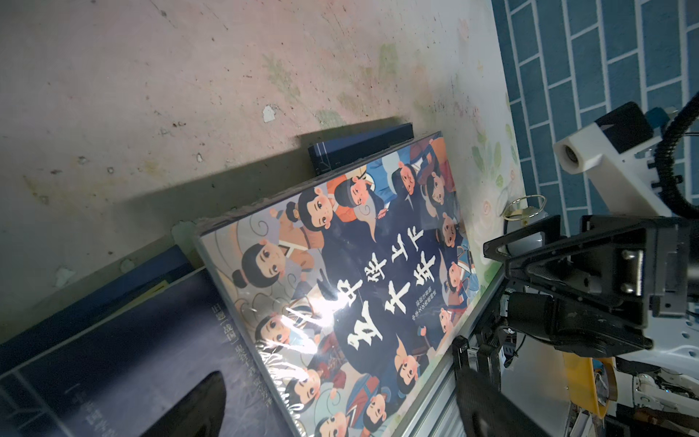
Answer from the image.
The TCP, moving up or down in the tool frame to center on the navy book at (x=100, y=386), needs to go 16 millimetres down.
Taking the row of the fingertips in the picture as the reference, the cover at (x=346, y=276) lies above it.
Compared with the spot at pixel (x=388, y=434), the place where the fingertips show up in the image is higher.
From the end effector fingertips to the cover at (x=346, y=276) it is 76 millimetres.
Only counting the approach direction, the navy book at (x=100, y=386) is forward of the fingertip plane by 10 millimetres.
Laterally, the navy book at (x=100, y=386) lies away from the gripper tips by 106 millimetres to the left.
